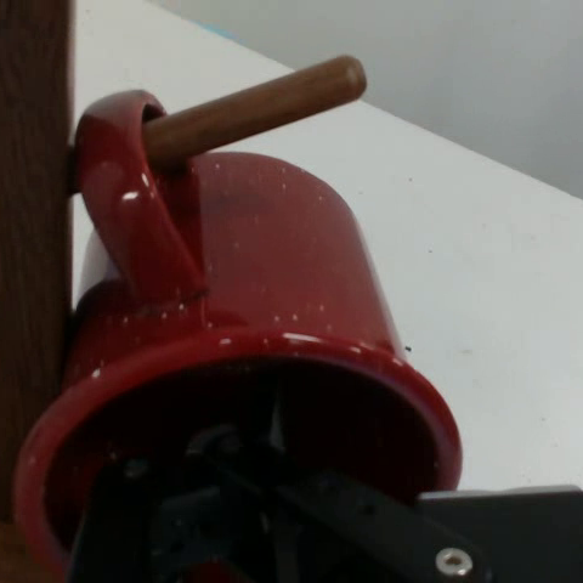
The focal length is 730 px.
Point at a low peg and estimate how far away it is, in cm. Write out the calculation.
Position in the image: (258, 103)
Edges: (146, 149), (364, 75)
Span in pixels = √((364 - 146)² + (149 - 75)²) = 230 px
Actual span ≈ 4.7 cm
Depth = focal length · actual span / span in pixels = 730 · 4.7 / 230 = 14.9 cm
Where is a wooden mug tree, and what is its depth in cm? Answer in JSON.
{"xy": [1, 242], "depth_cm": 15.1}
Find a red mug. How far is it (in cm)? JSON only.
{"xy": [281, 267], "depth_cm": 16.2}
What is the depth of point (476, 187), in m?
0.464
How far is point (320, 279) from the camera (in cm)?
16.3
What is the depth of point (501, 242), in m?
0.427
